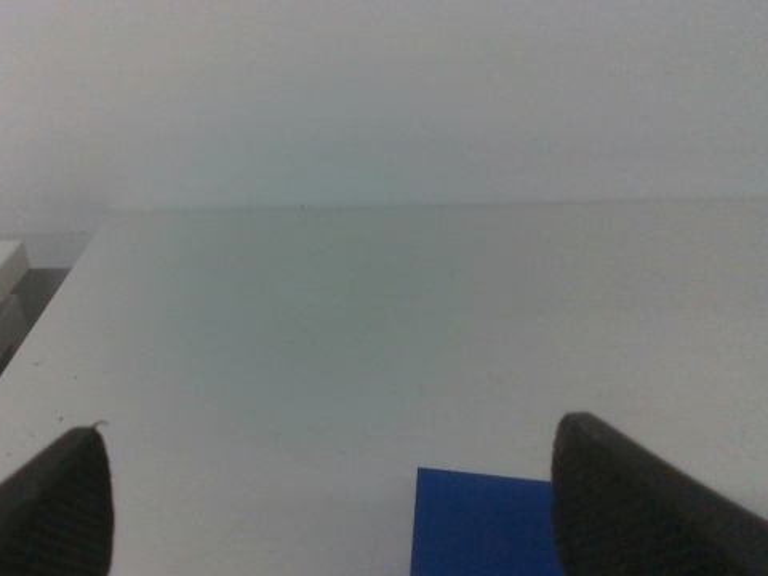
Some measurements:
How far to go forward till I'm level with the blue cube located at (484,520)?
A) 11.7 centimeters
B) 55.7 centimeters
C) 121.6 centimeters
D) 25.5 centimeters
A) 11.7 centimeters
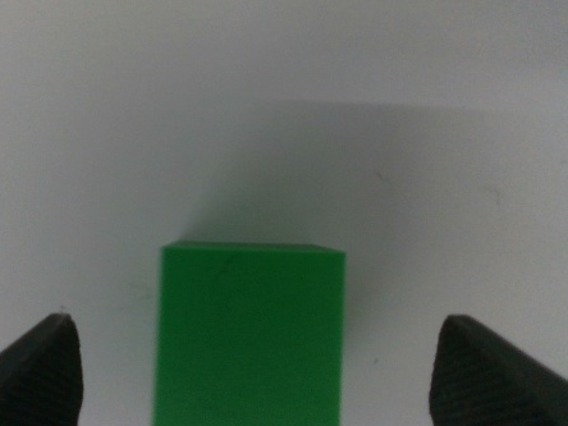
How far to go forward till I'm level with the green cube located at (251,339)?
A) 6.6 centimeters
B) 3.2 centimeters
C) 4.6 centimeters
B) 3.2 centimeters
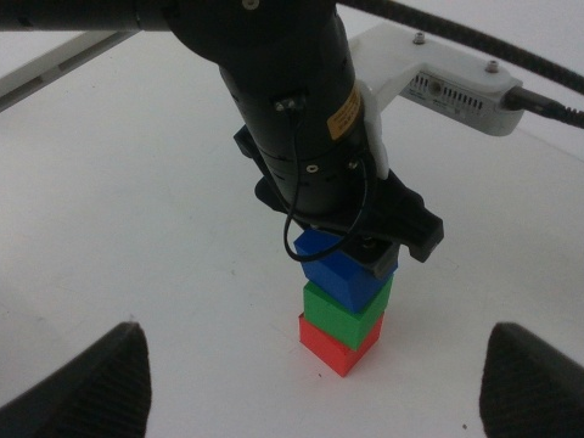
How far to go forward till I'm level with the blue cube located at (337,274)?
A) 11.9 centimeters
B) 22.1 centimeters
B) 22.1 centimeters
